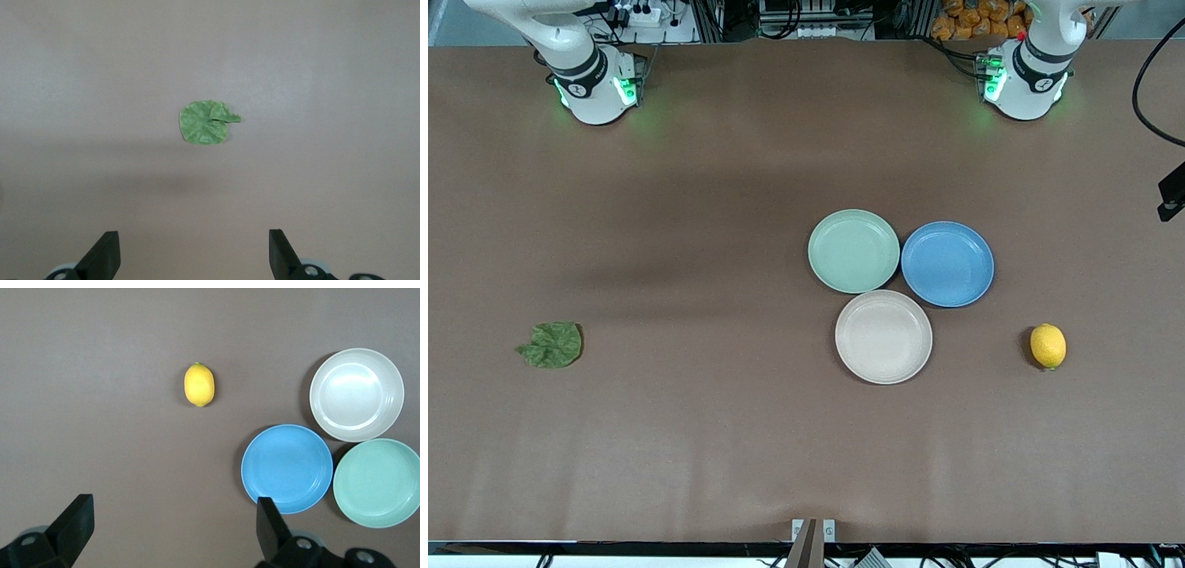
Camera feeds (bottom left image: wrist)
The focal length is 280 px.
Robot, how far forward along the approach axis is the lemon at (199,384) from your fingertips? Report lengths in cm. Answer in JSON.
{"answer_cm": 38.9}
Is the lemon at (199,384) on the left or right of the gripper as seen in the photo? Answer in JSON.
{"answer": "right"}
